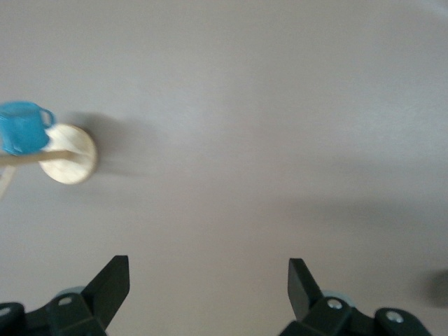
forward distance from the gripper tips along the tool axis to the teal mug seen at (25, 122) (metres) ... 0.290
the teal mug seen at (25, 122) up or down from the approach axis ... up
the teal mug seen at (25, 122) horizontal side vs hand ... left
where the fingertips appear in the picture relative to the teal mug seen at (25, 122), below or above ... below
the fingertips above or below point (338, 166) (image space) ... below
